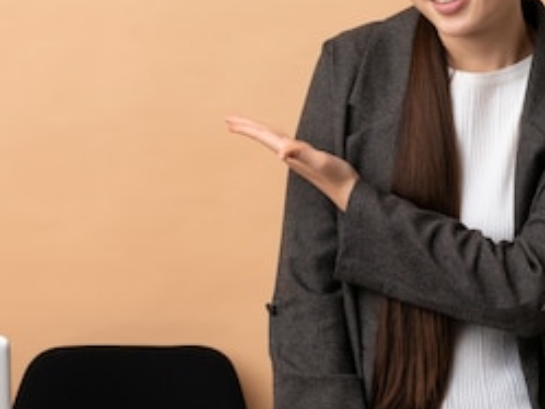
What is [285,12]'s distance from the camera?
3.49 meters

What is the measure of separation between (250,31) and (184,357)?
2.46 ft

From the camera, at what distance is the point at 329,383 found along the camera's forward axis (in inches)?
83.2

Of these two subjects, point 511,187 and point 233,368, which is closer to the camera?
point 511,187

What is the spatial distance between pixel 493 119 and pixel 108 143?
1.49 meters

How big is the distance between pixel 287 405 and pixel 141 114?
4.79ft

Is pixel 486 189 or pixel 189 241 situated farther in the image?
pixel 189 241

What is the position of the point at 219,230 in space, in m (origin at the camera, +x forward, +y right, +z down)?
(3.55, -0.12, 0.06)

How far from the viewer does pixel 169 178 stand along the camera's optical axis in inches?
139

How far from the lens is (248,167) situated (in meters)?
3.53

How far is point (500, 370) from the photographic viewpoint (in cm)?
212

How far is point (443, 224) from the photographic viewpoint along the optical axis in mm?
2081

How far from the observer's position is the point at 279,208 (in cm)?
356

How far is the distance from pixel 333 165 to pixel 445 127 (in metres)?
0.17

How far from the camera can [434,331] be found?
82.5 inches

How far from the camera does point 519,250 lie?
208 centimetres

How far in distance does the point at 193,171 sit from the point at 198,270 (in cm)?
23

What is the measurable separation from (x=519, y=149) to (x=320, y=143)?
279 mm

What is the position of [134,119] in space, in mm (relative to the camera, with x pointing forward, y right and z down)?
(3488, -314, -194)

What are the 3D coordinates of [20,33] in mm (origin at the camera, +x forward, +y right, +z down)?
(3435, -568, -386)
